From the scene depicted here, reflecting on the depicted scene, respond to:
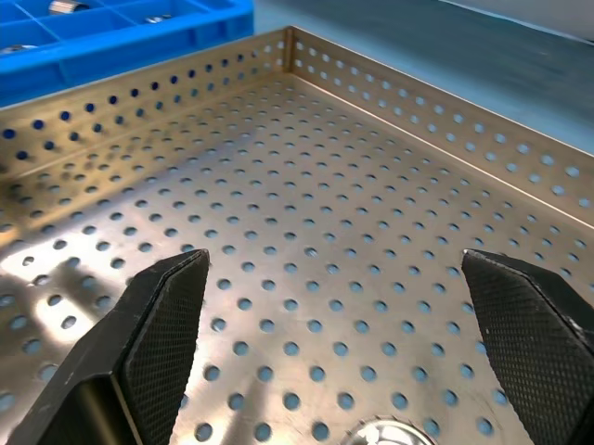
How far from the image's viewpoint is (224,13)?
0.268 metres

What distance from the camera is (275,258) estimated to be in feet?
0.622

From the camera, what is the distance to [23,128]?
207 millimetres

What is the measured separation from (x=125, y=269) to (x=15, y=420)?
0.071 meters

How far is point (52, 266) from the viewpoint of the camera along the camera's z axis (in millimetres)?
178

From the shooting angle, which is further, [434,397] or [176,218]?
[176,218]

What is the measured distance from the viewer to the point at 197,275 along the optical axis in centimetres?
9.2

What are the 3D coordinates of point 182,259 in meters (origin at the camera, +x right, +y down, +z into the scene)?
(-0.026, 0.009, 0.089)

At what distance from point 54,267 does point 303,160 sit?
15.7 cm

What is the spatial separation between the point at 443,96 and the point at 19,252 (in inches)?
10.83

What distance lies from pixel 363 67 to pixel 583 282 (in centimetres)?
20.6

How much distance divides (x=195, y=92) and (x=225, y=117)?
31 mm

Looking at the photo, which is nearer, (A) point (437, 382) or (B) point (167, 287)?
(B) point (167, 287)

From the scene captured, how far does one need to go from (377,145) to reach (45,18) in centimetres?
27.6

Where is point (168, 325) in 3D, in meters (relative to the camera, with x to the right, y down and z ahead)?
(-0.024, 0.021, 0.072)

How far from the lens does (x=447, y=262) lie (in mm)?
195

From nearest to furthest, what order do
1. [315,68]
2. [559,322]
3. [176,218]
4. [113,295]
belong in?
[559,322] < [113,295] < [176,218] < [315,68]

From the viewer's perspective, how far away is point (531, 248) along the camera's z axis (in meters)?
0.205

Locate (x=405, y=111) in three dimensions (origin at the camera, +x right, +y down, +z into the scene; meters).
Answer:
(0.087, -0.085, 0.276)

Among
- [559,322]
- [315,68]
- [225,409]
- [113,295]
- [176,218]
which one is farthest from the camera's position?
[315,68]

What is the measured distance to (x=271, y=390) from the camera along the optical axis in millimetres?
145

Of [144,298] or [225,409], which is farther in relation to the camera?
[225,409]

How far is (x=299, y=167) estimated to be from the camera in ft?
0.796
